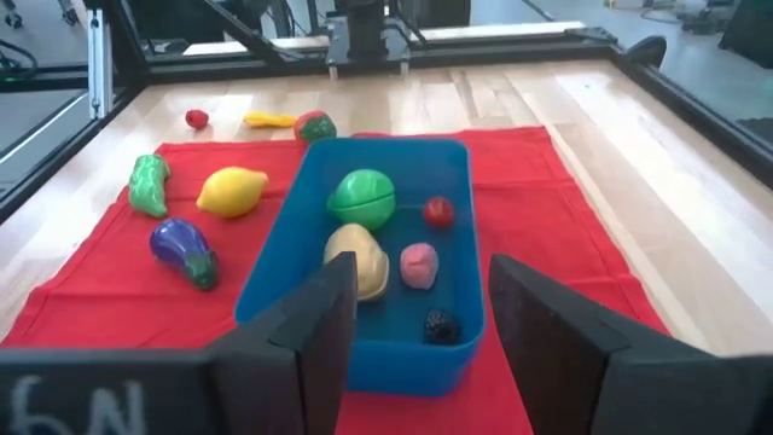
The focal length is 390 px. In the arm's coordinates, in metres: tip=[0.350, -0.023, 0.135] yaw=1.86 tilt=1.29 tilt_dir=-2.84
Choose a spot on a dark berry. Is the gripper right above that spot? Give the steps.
Dark berry: at (440, 325)
Spot straight below the gripper: below the image
Offset right in the image ~ 0.017 m
Offset up in the image ~ 0.076 m
Image right, in the arm's axes = (cos(yaw), sin(yaw)) = (cos(1.86), sin(1.86)) = (-0.285, 0.958)
Image up, in the arm's axes = (-sin(yaw), cos(yaw)) = (-0.958, -0.285)
Move = offset right * image right + offset up * image up = 0.017 * (-0.285, 0.958) + 0.076 * (-0.958, -0.285) = (-0.078, -0.005) m
New position = tip + move = (0.350, -0.023) + (-0.078, -0.005) = (0.272, -0.028) m
Length of the move = sqrt((-0.078)**2 + (-0.005)**2) = 0.078 m
Lined up (within 0.02 m)? 0.078 >= 0.02, so no
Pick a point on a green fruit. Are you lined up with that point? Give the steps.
Green fruit: at (361, 197)
Spot straight below the gripper: below the image
Offset right in the image ~ -0.034 m
Offset up in the image ~ 0.171 m
Image right, in the arm's axes = (cos(yaw), sin(yaw)) = (cos(1.86), sin(1.86)) = (-0.285, 0.958)
Image up, in the arm's axes = (-sin(yaw), cos(yaw)) = (-0.958, -0.285)
Move = offset right * image right + offset up * image up = -0.034 * (-0.285, 0.958) + 0.171 * (-0.958, -0.285) = (-0.154, -0.081) m
New position = tip + move = (0.350, -0.023) + (-0.154, -0.081) = (0.196, -0.104) m
Length of the move = sqrt((-0.154)**2 + (-0.081)**2) = 0.174 m
Lined up (within 0.02 m)? 0.174 >= 0.02, so no
